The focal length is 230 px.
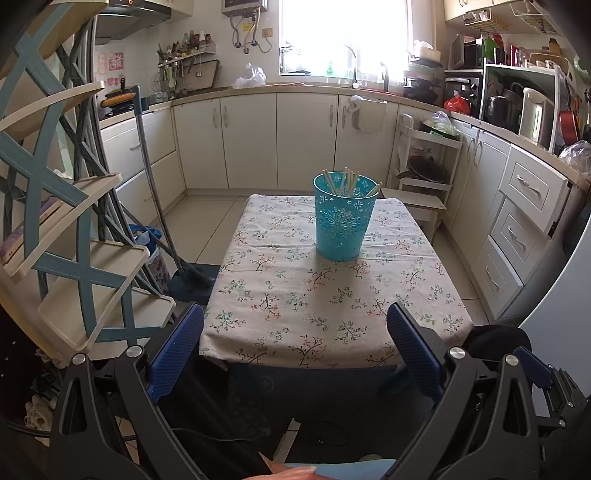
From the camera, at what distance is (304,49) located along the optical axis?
139.0 centimetres

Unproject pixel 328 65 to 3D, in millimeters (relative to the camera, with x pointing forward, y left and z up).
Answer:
(1447, -281, 1436)

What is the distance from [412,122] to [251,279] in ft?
3.680

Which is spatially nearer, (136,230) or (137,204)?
(136,230)

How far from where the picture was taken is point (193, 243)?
1.226 meters

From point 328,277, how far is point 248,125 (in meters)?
1.228

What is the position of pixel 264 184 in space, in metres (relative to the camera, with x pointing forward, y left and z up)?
(1.560, 0.210, 0.392)

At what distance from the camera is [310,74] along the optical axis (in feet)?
4.979

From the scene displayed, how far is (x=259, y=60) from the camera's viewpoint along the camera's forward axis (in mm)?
1426

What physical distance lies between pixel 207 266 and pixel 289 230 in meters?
0.655

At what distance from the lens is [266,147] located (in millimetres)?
1387

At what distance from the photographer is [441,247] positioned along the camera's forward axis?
45.69 inches

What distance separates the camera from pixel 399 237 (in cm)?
55.2

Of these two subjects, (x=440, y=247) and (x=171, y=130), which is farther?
(x=171, y=130)

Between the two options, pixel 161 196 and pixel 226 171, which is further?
pixel 226 171

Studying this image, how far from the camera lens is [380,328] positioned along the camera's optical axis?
34.5 cm

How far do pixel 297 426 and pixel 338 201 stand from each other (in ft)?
2.018

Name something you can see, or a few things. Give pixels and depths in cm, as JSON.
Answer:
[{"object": "chopsticks", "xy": [345, 181], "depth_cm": 48.5}, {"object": "mid-counter teal holder", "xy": [344, 222], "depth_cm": 41.6}, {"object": "counter", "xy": [271, 90], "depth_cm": 115.4}]
